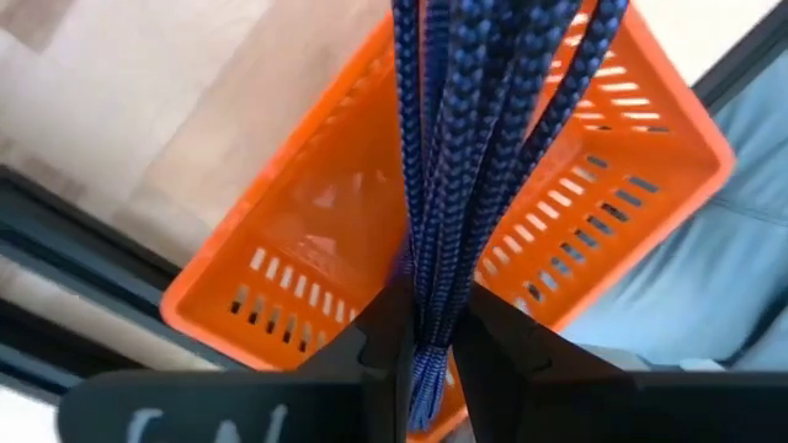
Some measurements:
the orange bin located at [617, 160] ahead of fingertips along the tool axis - 66mm
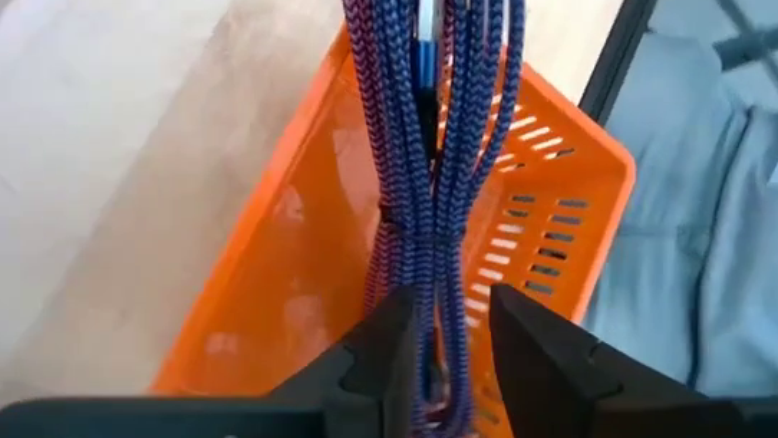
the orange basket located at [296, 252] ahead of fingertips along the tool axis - 69mm
